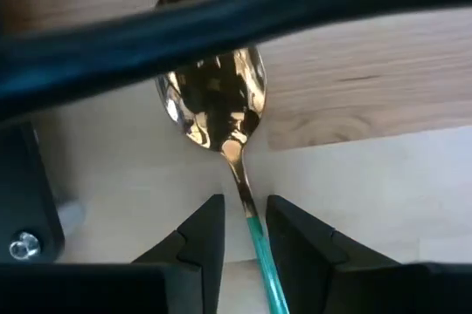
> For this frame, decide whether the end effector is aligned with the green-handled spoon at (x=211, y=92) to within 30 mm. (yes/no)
No.
